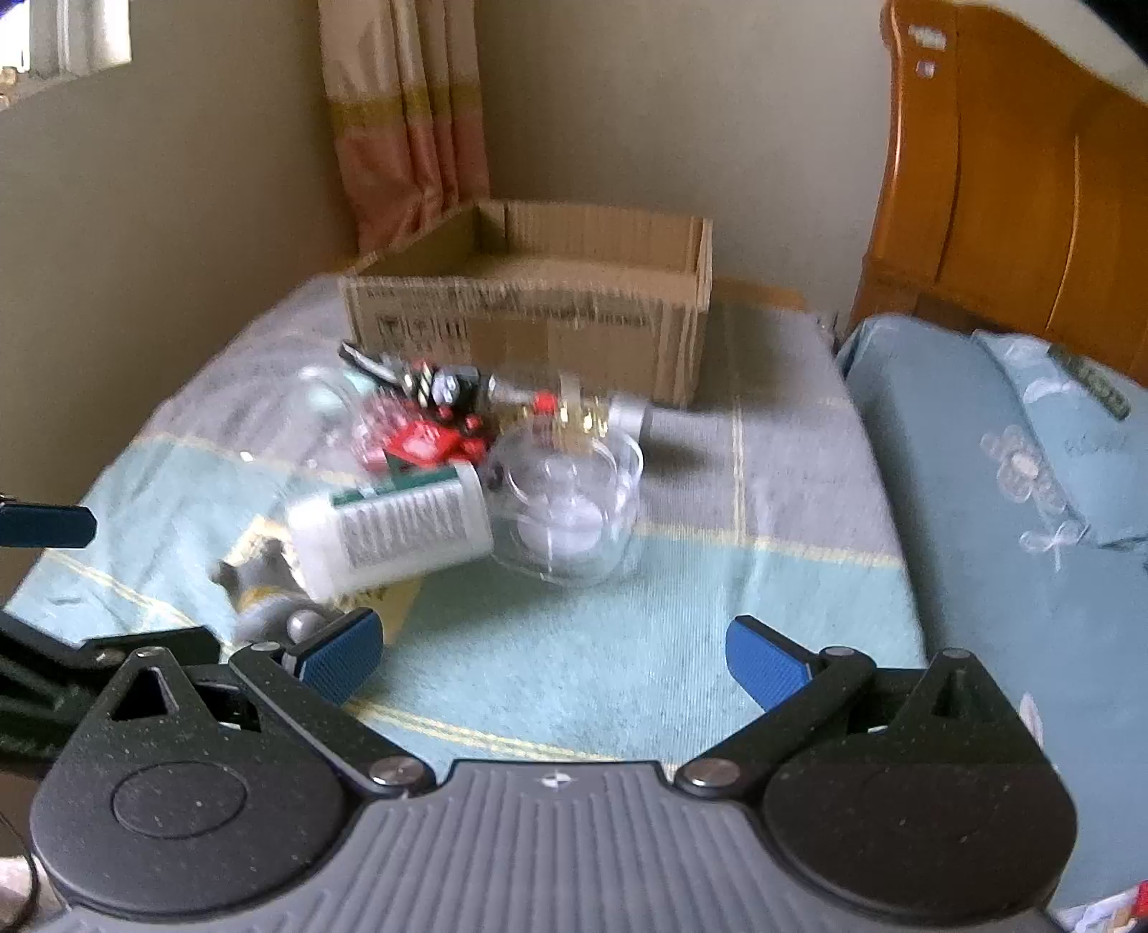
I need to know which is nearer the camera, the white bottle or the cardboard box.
the white bottle
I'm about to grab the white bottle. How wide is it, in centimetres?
4.1 cm
